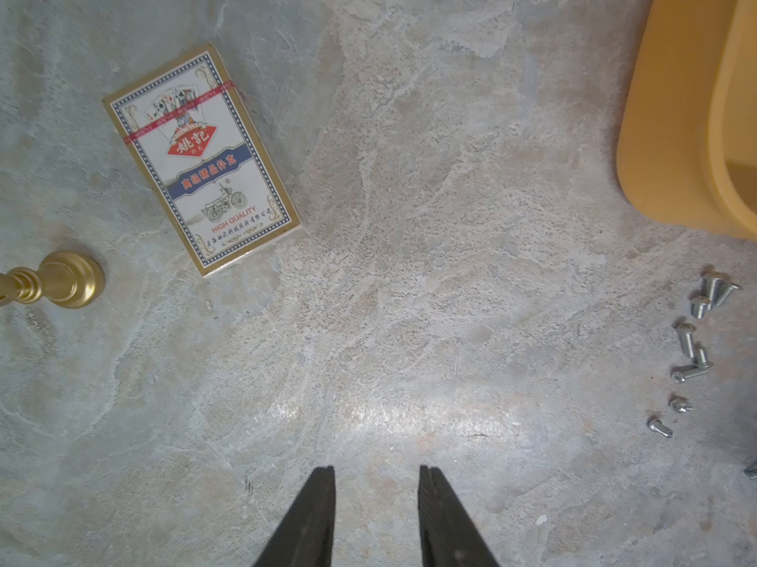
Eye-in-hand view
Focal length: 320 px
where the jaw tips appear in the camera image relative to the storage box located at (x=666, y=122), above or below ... Below.
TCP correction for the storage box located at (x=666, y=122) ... Right 0.134 m, up 0.088 m.
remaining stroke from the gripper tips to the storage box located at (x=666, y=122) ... 0.105 m.
